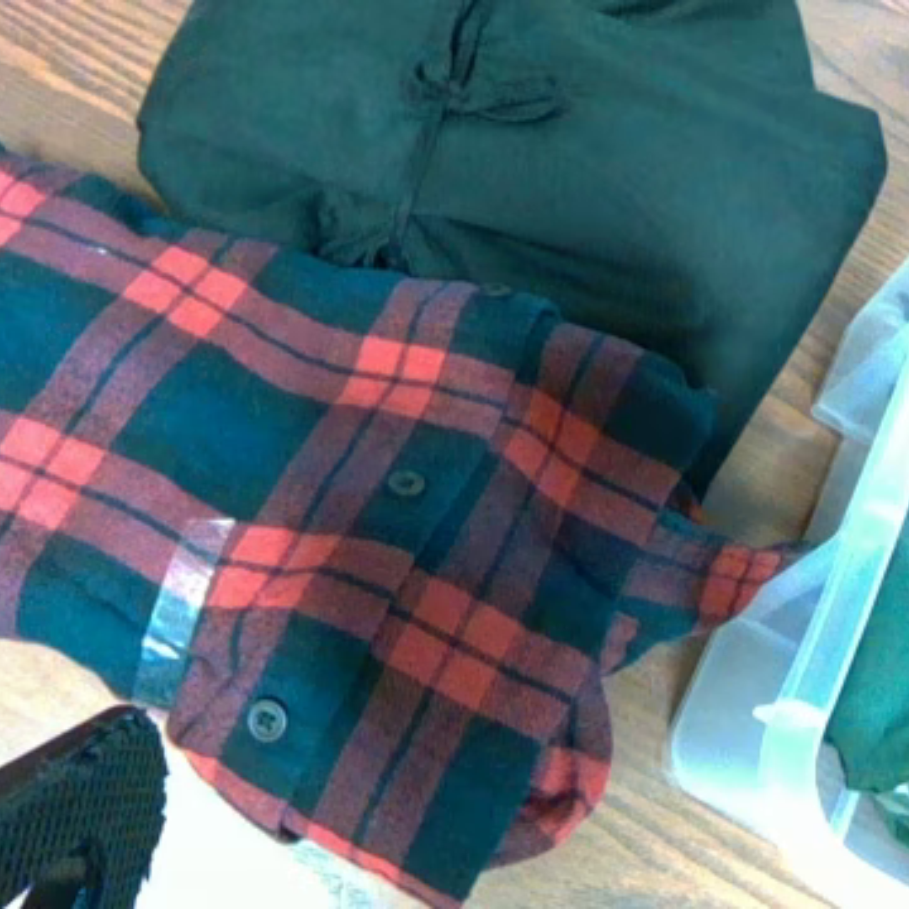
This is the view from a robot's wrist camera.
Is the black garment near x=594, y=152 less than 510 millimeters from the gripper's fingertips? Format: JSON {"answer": true}
